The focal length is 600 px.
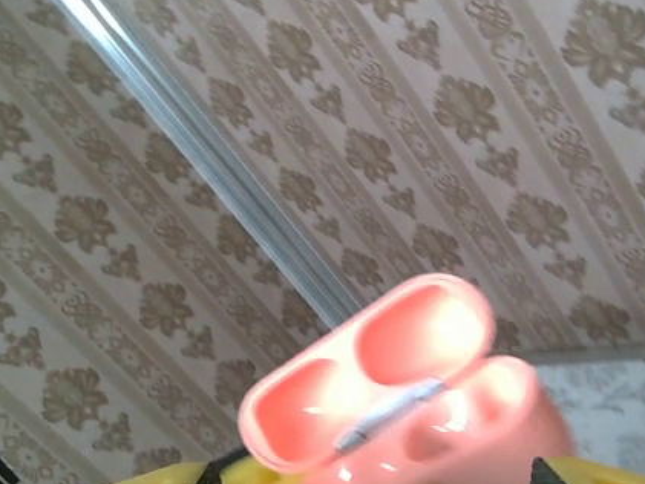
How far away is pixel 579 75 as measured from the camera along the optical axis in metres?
0.465

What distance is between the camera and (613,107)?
0.465 m

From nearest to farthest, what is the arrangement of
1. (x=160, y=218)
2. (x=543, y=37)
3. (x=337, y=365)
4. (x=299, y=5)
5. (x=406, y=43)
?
(x=337, y=365), (x=543, y=37), (x=406, y=43), (x=299, y=5), (x=160, y=218)

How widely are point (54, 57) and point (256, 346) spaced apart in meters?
0.427

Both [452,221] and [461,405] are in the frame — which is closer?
[461,405]

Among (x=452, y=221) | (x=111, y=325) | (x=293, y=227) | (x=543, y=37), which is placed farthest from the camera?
(x=293, y=227)

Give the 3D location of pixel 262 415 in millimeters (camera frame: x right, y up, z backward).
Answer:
(-13, -38, -130)

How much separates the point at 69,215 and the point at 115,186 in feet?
0.212

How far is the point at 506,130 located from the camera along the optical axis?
21.20 inches

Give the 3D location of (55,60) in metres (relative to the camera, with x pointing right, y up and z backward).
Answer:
(-0.310, 0.212, -0.728)

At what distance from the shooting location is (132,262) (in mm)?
732

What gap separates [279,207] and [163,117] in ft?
0.612

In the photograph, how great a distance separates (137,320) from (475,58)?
1.569ft

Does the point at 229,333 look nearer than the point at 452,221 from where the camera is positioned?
No

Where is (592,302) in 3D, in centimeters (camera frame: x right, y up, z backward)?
(28.3, -6.3, -60.6)

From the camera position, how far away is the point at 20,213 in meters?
0.674

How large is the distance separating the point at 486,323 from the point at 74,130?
701mm

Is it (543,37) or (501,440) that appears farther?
(543,37)

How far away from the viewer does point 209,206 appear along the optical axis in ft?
2.632

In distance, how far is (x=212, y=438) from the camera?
2.437 ft

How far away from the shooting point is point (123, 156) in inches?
29.57

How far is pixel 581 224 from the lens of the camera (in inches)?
21.80

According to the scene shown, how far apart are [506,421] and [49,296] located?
65.8 cm
